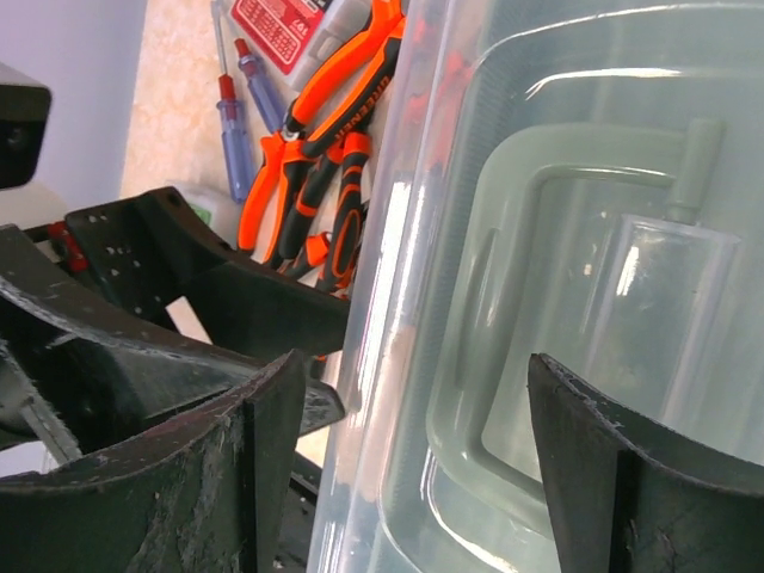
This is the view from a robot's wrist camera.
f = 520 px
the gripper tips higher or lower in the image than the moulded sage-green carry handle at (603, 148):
Lower.
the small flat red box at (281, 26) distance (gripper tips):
14 inches.
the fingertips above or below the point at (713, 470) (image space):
Above.
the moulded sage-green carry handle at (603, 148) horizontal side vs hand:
Right.
